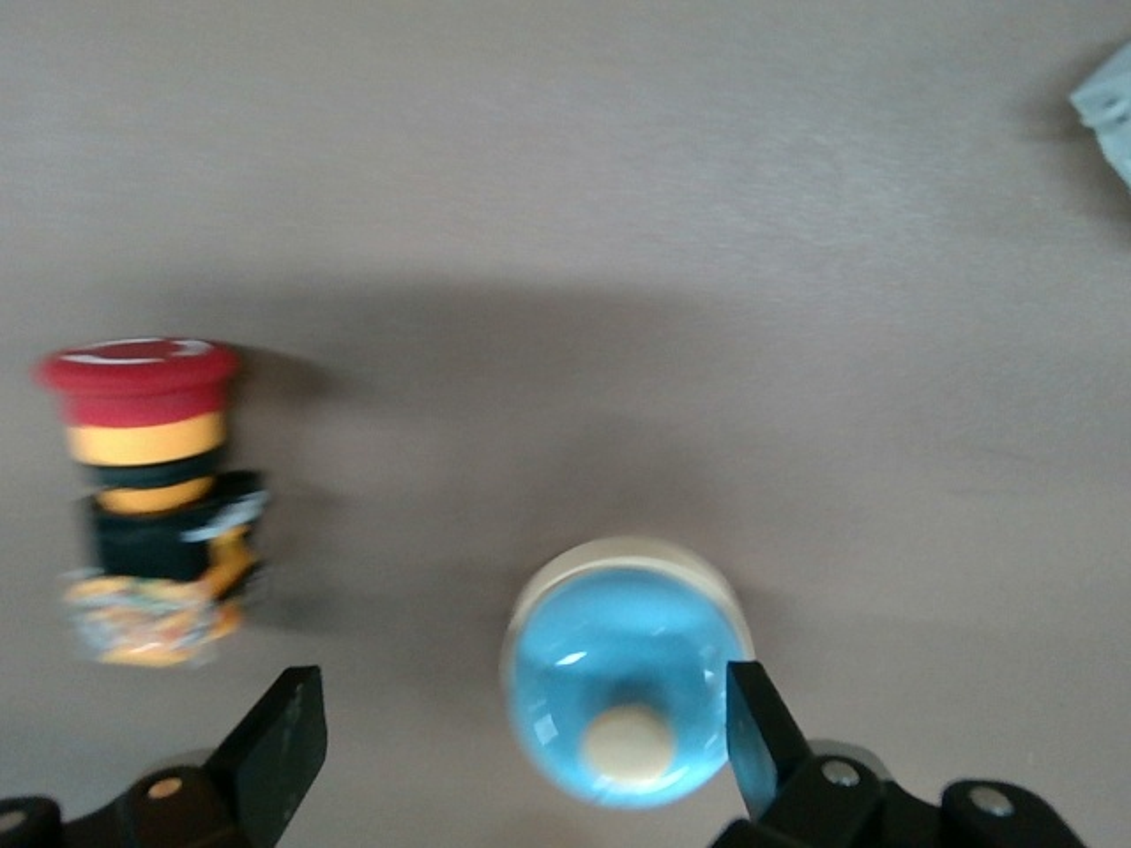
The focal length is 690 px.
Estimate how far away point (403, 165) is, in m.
0.16
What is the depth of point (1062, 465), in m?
0.17
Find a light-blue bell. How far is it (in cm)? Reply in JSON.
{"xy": [624, 681], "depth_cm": 15.6}
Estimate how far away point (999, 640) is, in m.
0.18
